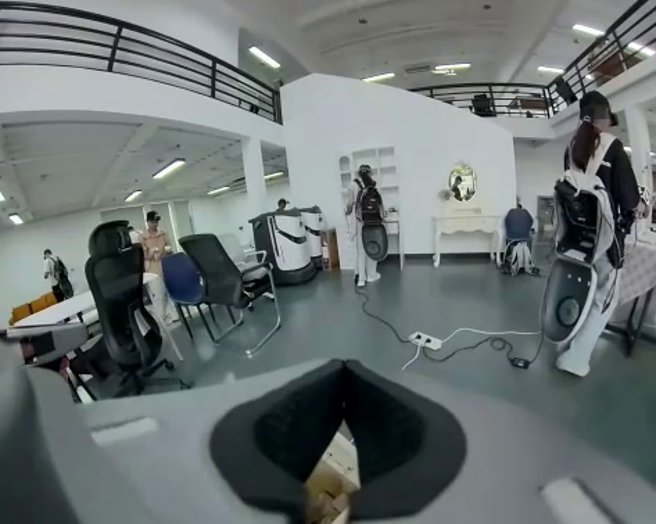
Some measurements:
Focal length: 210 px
Question: distance from camera to the surface at (326, 279)?
Answer: Depth: 313 centimetres.

Question: depth from camera for the surface at (433, 265)
Answer: Approximately 305 centimetres.

Question: Tell me the distance from the camera to the surface at (384, 269).
Answer: Looks like 321 centimetres.

Question: the depth at the surface at (411, 93)?
Answer: The camera is 274 centimetres from the surface at (411, 93).

Question: depth of the surface at (470, 172)
Answer: It's about 275 centimetres away.

Question: Out of the surface at (251, 96) and the surface at (359, 215), which is closer in?
Answer: It looks like the surface at (359, 215) is nearer.

Question: How far is the surface at (433, 265) to the surface at (384, 269)?
Answer: Estimated: 78 centimetres.

Question: Between the surface at (470, 172) and the surface at (251, 96), how far is it?
Answer: About 407 centimetres apart.

